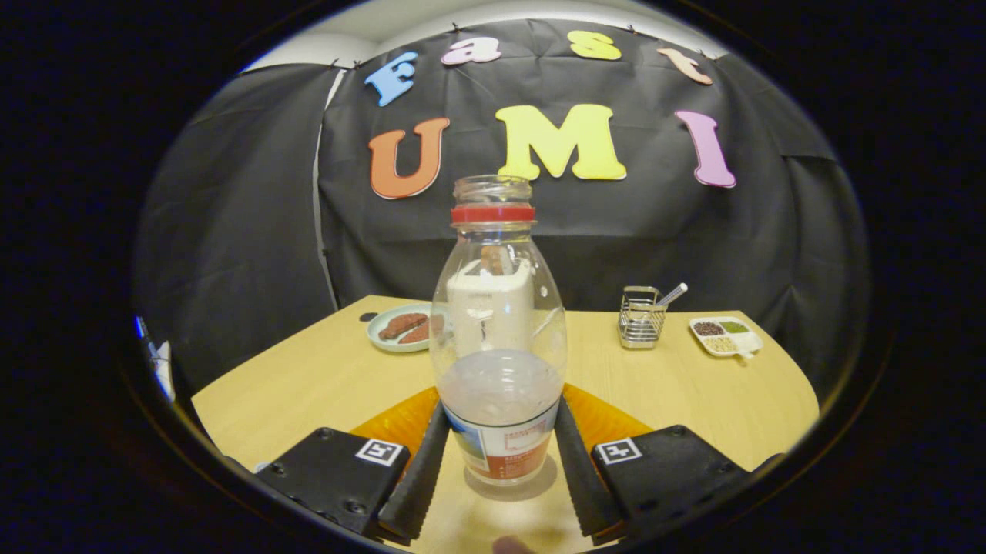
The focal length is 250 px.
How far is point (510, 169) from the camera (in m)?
0.605
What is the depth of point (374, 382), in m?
0.358
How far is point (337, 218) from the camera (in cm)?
82.1
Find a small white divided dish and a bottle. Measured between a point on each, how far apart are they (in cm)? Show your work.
Small white divided dish: pixel (391, 345), depth ~ 42.9 cm
Bottle: pixel (498, 345), depth ~ 9.0 cm
Offset in the image plane ~ 22.5 cm
Depth offset = 42.9 - 9.0 = 33.9 cm
Distance = sqrt(offset in the image plane**2 + depth offset**2) = sqrt(22.5**2 + 33.9**2) = 40.7 cm
